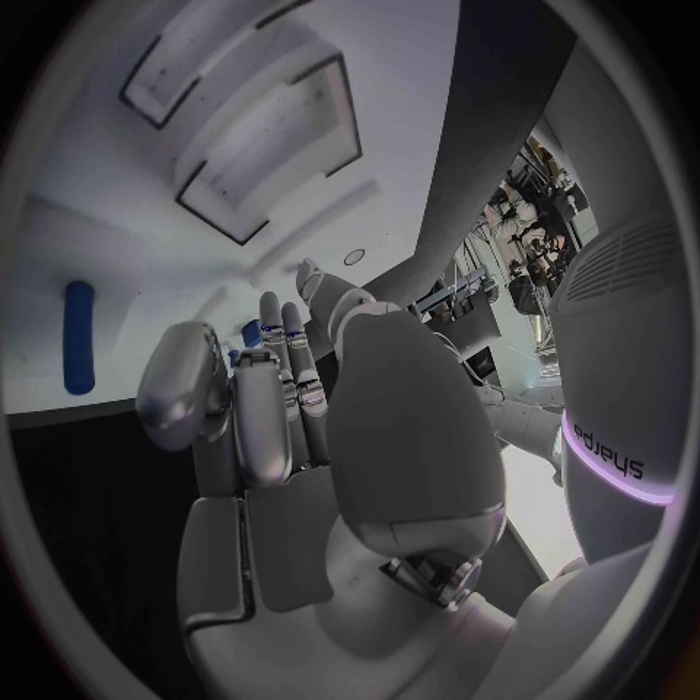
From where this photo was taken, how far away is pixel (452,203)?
190 mm

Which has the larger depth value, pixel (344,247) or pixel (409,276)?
Pixel (409,276)

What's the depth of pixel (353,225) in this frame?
140 mm

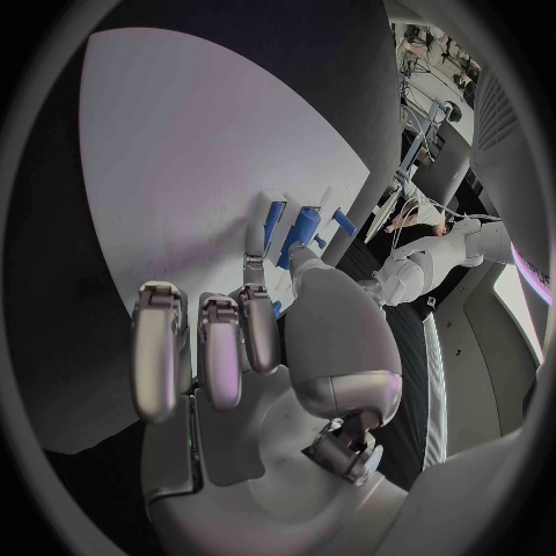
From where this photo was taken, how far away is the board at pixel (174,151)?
59 mm

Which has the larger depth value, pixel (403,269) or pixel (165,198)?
Pixel (403,269)

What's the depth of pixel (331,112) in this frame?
111 mm

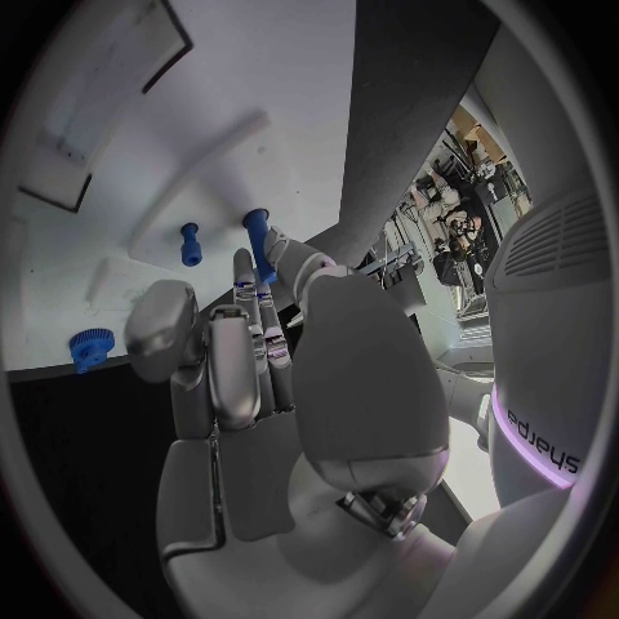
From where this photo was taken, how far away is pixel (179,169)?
65 mm

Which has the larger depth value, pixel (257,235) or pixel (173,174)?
Pixel (257,235)

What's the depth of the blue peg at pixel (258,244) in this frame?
120 mm

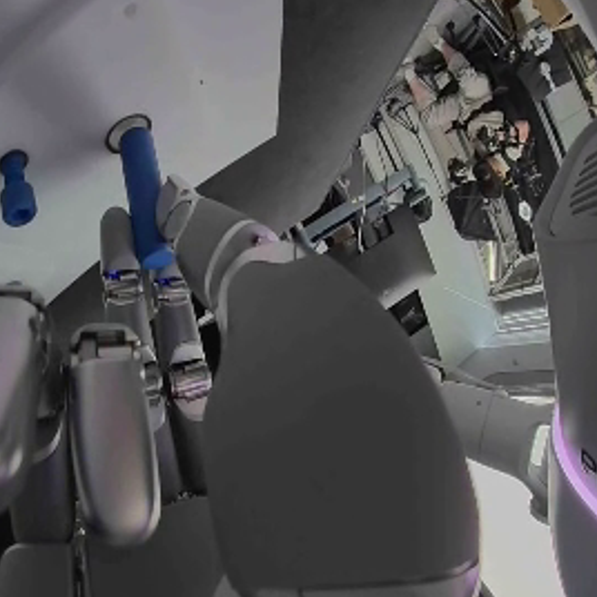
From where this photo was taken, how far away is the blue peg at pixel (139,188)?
103 mm

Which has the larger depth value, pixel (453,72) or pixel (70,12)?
Pixel (453,72)

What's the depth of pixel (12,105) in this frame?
58 mm

